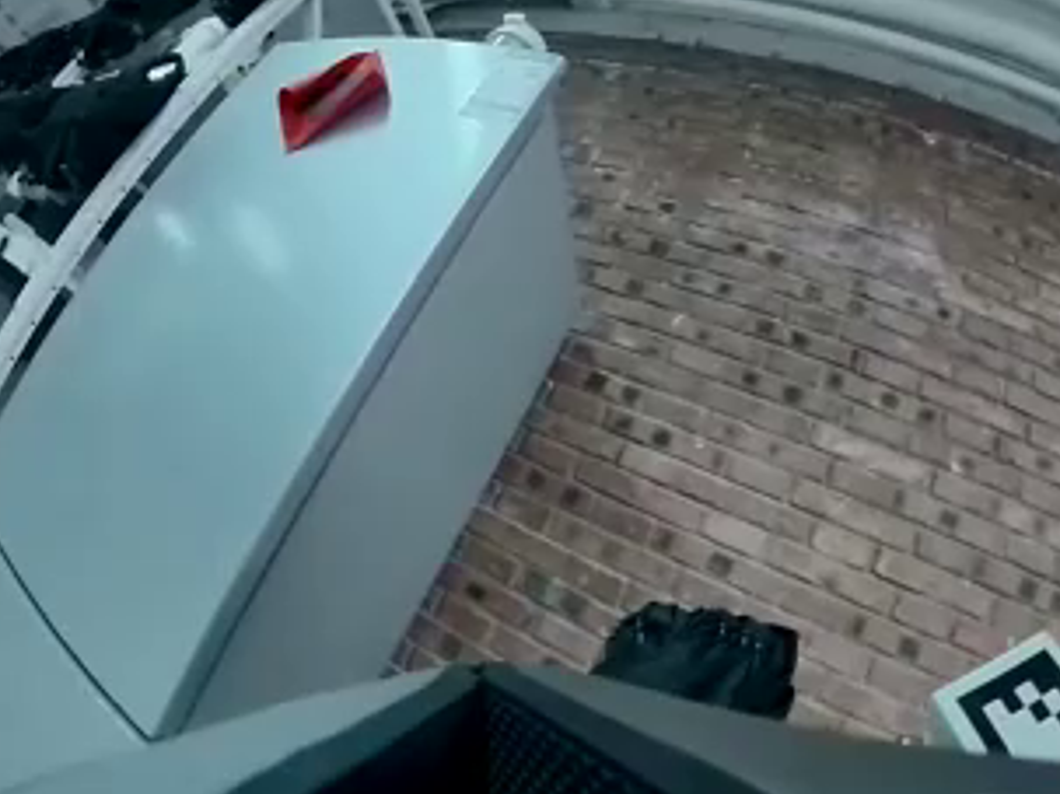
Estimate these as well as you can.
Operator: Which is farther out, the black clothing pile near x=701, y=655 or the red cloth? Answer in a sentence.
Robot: My answer is the red cloth.
